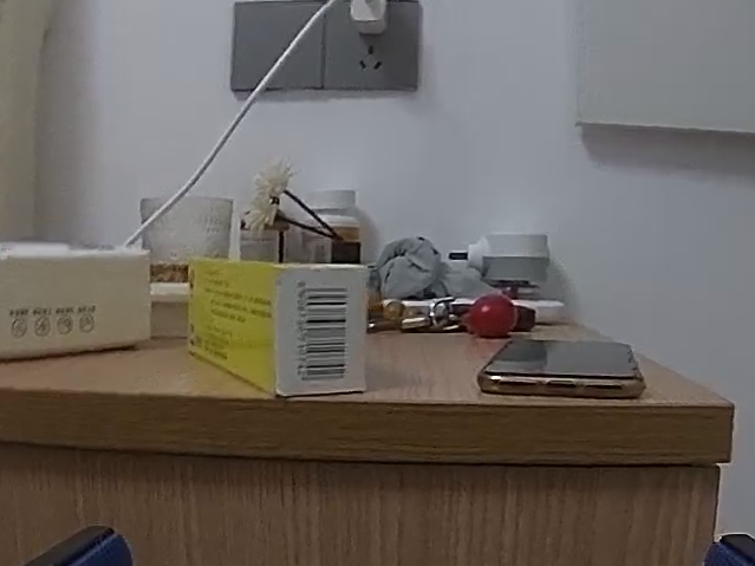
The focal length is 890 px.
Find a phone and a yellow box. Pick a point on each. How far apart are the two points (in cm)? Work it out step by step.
Phone: pixel (561, 369), depth ≈ 37.8 cm
Yellow box: pixel (284, 330), depth ≈ 34.5 cm
Gap across the image ≈ 11.5 cm
Depth gap = 37.8 − 34.5 = 3.3 cm
Total distance = √(gap across the image² + depth gap²) = √(11.5² + 3.3²) = 12.0 cm
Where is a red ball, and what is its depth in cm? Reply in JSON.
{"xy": [493, 312], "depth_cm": 59.3}
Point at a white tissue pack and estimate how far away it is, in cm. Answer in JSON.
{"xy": [18, 318], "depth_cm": 42.0}
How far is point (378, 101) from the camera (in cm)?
78.4
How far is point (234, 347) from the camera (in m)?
0.396
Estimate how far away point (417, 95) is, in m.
0.784
